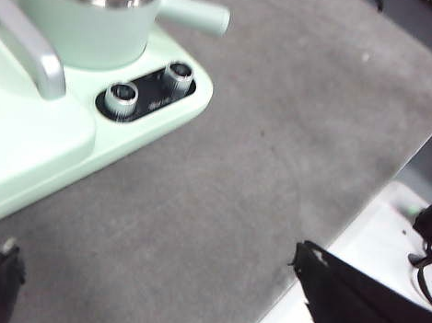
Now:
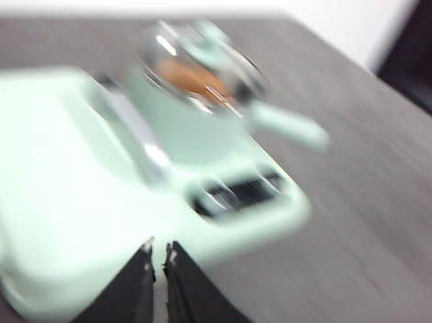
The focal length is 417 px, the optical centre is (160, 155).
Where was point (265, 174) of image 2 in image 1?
[172, 64]
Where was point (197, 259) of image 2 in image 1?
[110, 162]
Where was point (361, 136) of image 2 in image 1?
[273, 15]
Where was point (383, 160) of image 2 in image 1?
[294, 38]
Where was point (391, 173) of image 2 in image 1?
[301, 50]
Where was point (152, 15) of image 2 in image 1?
out of view
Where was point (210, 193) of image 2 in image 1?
[116, 96]
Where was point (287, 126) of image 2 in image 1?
[191, 14]
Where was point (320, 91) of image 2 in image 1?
out of view
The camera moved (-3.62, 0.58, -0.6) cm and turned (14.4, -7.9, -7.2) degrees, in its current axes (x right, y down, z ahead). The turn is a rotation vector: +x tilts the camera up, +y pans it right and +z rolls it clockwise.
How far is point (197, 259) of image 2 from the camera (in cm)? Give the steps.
Same point in image 1: (110, 162)
Lens distortion: small
With the camera's turn undone = (110, 162) rotated by (-14.4, 7.9, 7.2) degrees = (160, 266)
Disparity in x = 160 − 197 = -37 px
Pixels from centre = 160 − 160 = 0 px
Depth = (focal length × move right − pixels from centre × move ahead) / disparity = (417 × (-3.62) − 0 × (-0.6)) / (-37) = (-1509.54 − 0) / (-37) = -1509.54 / (-37) = 40.8 cm
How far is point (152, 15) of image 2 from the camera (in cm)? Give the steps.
Same point in image 1: out of view, so can't triangulate
Depth ≈ 89.3 cm
